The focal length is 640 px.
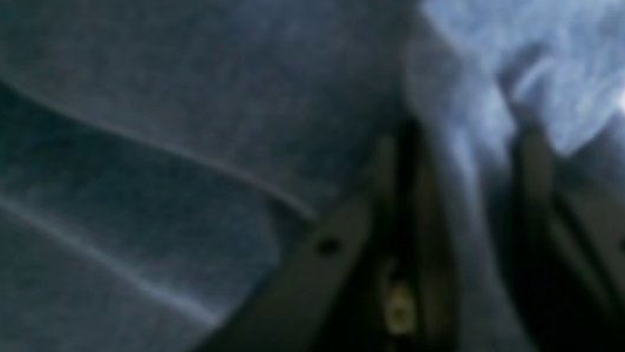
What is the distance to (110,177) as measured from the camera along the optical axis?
0.170 metres

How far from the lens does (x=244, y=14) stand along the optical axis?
14.6cm

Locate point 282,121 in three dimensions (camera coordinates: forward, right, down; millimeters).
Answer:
(148, -6, -12)

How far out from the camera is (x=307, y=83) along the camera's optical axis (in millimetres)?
145

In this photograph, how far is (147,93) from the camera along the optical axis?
157 millimetres

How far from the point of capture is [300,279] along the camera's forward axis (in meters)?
0.082

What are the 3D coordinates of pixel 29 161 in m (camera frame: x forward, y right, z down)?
(0.173, -0.064, -0.003)

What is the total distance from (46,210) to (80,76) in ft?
0.114

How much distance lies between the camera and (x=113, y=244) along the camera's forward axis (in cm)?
17.1

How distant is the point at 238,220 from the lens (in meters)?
0.164

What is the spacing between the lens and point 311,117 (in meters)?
0.146

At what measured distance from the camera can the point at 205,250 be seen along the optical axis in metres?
0.166

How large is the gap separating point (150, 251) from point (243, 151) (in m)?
0.037

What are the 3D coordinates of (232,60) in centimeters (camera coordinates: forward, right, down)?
(14.9, -1.6, -2.5)
